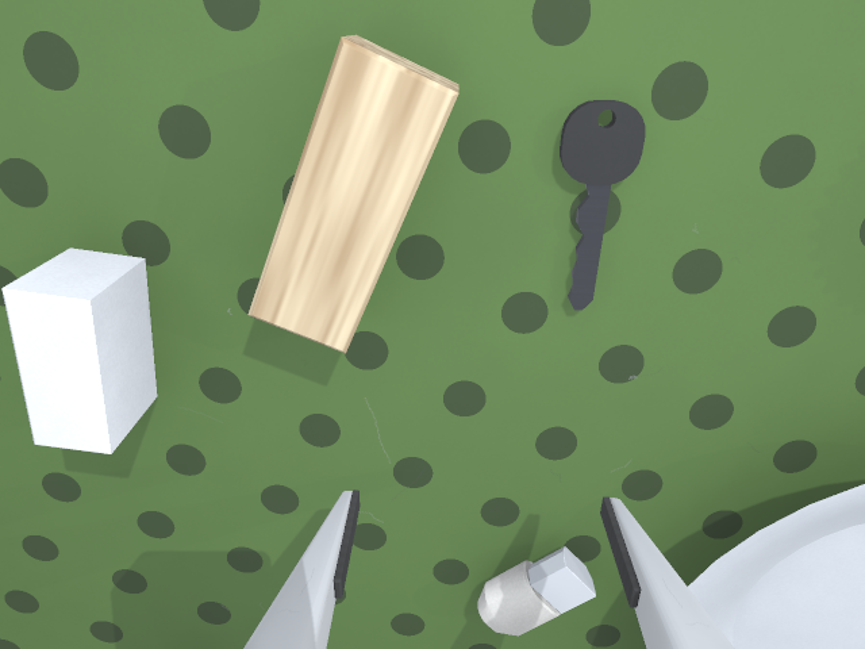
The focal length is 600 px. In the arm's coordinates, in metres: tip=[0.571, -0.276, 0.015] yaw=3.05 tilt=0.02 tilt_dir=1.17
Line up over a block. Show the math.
Block: pixel (352, 191)
Spot straight below the gripper: (476, 430)
Offset right in the image ≈ -0.030 m
Offset up in the image ≈ 0.076 m
Image right, in the arm's axes = (cos(yaw), sin(yaw)) = (cos(3.05), sin(3.05)) = (-0.996, 0.091)
Image up, in the arm's axes = (-sin(yaw), cos(yaw)) = (-0.091, -0.996)
Move = offset right × image right + offset up × image up = -0.030 × (-0.996, 0.091) + 0.076 × (-0.091, -0.996) = (0.023, -0.078) m
Target = tip + move = (0.571, -0.276) + (0.023, -0.078) = (0.594, -0.354) m
Distance to move = √(0.023² + (-0.078)²) = 0.081 m
Lined up to begin with (within 0.02 m)? 0.081 ≥ 0.02, so no
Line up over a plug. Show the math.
Plug: pixel (535, 592)
Spot straight below the gripper: (476, 430)
Offset right in the image ≈ 0.021 m
Offset up in the image ≈ -0.052 m
Image right, in the arm's axes = (cos(yaw), sin(yaw)) = (cos(3.05), sin(3.05)) = (-0.996, 0.091)
Image up, in the arm's axes = (-sin(yaw), cos(yaw)) = (-0.091, -0.996)
Move = offset right × image right + offset up × image up = 0.021 × (-0.996, 0.091) + (-0.052) × (-0.091, -0.996) = (-0.016, 0.054) m
Target = tip + move = (0.571, -0.276) + (-0.016, 0.054) = (0.555, -0.222) m
Distance to move = √((-0.016)² + 0.054²) = 0.056 m
Lined up to begin with (within 0.02 m)? 0.056 ≥ 0.02, so no
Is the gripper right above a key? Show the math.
Key: pixel (598, 169)
Spot straight below the gripper: (476, 430)
Offset right in the image ≈ 0.024 m
Offset up in the image ≈ 0.077 m
Image right, in the arm's axes = (cos(yaw), sin(yaw)) = (cos(3.05), sin(3.05)) = (-0.996, 0.091)
Image up, in the arm's axes = (-sin(yaw), cos(yaw)) = (-0.091, -0.996)
Move = offset right × image right + offset up × image up = 0.024 × (-0.996, 0.091) + 0.077 × (-0.091, -0.996) = (-0.031, -0.075) m
Target = tip + move = (0.571, -0.276) + (-0.031, -0.075) = (0.540, -0.351) m
Distance to move = √((-0.031)² + (-0.075)²) = 0.081 m
Lined up (within 0.02 m)? 0.081 ≥ 0.02, so no
